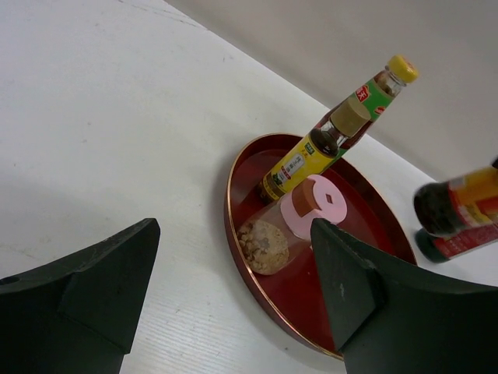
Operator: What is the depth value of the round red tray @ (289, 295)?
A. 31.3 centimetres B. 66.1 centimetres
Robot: A
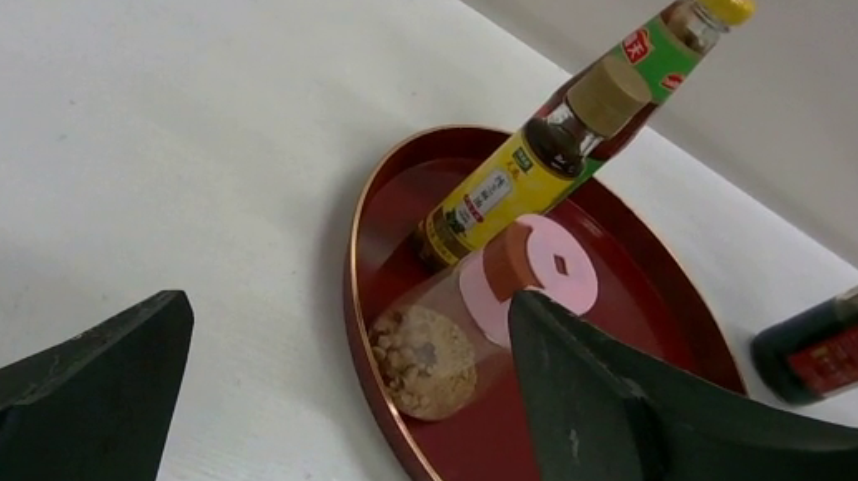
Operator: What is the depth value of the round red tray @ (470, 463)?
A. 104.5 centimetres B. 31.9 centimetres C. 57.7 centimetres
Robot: B
